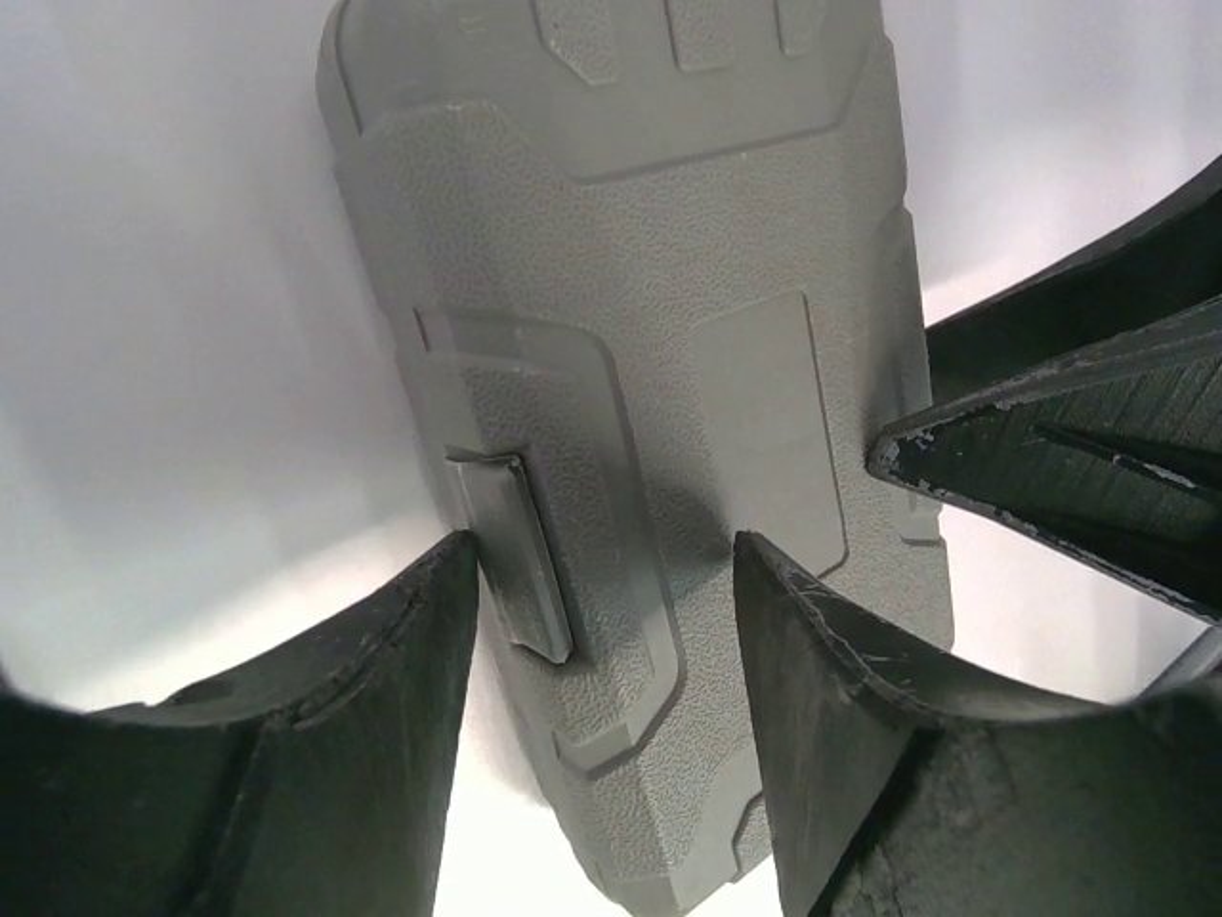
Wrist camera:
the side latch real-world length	0.041 meters
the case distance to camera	0.130 meters
